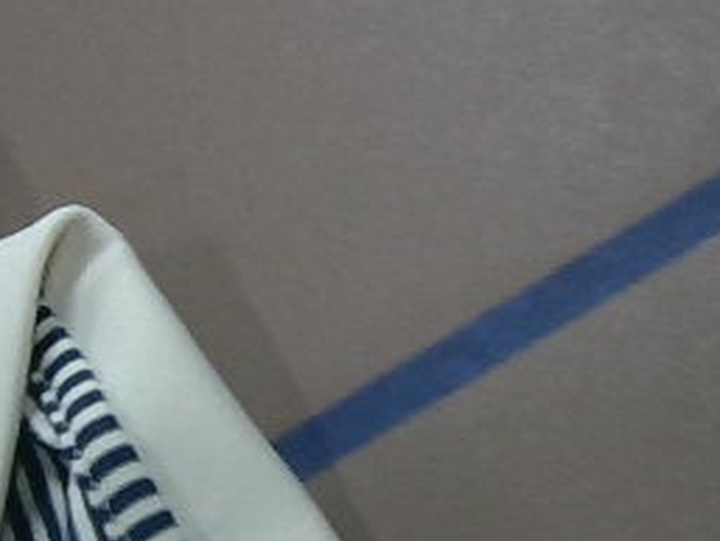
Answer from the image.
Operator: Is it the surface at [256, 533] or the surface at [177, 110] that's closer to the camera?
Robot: the surface at [256, 533]
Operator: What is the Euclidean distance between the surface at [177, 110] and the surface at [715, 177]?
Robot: 4.3 inches
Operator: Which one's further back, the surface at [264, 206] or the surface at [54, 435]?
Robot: the surface at [264, 206]
